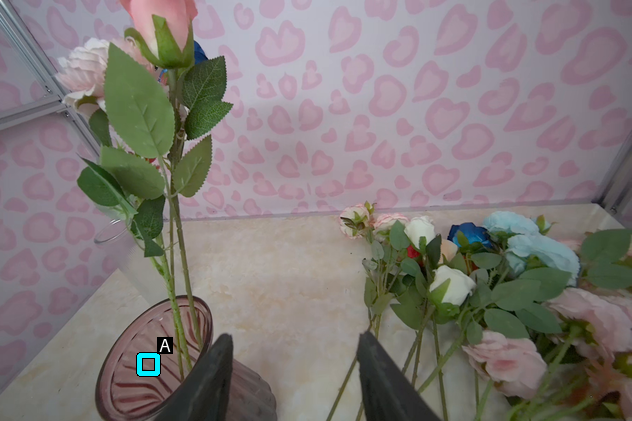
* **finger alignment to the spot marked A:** left by 0.14 m, down by 0.13 m
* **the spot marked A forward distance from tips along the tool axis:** 0.08 m
